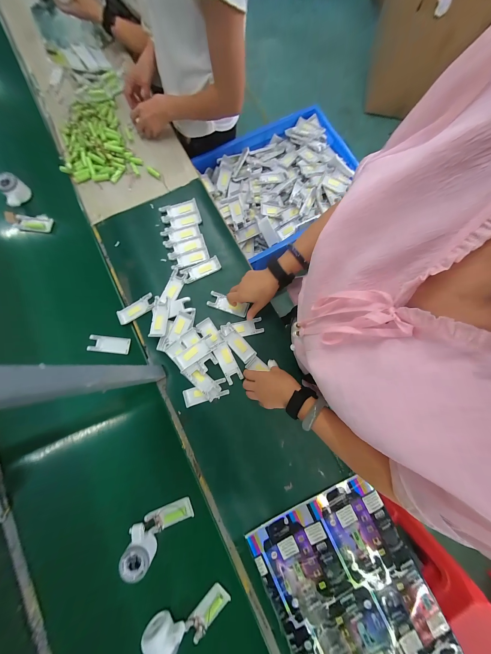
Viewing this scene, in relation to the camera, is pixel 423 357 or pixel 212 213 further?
pixel 212 213

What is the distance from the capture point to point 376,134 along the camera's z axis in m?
1.386

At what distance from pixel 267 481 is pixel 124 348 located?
18.84 inches

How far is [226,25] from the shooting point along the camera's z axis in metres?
0.394

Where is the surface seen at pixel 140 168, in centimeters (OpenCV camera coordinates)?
(-31.5, -47.5, 63.5)

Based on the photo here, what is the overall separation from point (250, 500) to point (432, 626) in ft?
1.471

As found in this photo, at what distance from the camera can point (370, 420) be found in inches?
7.78

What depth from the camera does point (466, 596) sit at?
2.323 feet

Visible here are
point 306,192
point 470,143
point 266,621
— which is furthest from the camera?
point 306,192

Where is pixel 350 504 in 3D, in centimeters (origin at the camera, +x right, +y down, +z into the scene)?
(24.0, 40.6, 48.4)

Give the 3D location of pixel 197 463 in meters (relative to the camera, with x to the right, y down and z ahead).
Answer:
(-0.114, 0.322, 0.499)

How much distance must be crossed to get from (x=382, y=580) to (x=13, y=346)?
1499mm

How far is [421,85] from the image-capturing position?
4.106ft

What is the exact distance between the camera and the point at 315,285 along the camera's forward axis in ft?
0.911

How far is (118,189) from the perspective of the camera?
0.623m

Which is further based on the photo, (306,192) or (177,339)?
(306,192)

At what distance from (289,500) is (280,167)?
96.9cm

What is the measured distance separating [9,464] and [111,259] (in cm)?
56.3

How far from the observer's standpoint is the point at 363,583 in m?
0.465

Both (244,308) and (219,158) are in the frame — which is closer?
(244,308)

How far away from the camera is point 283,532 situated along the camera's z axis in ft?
1.564

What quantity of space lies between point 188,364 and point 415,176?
47.2 centimetres

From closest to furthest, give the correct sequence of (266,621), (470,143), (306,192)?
(470,143) < (266,621) < (306,192)
